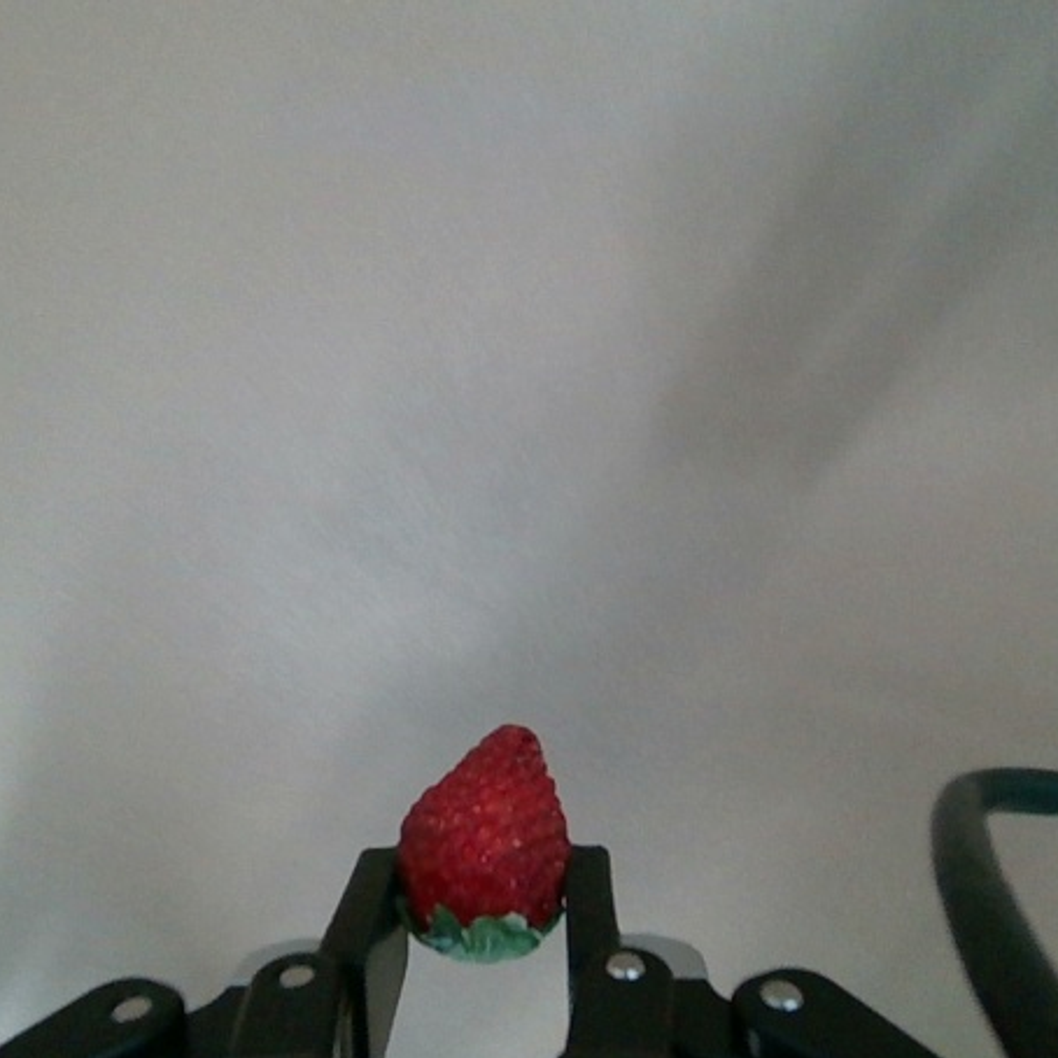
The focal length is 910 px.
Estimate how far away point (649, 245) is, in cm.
22.7
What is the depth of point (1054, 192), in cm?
20.9
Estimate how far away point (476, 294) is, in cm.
23.9
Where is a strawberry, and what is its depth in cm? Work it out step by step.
Position in the image: (481, 856)
Edges: (464, 760), (503, 956)
Size in pixels = √((503 − 464)² + (956 − 760)²) = 200 px
Physical size ≈ 3.2 cm
Distance from the camera = focal length × physical size ÷ size in pixels = 910 × 3.2 ÷ 200 = 14.6 cm
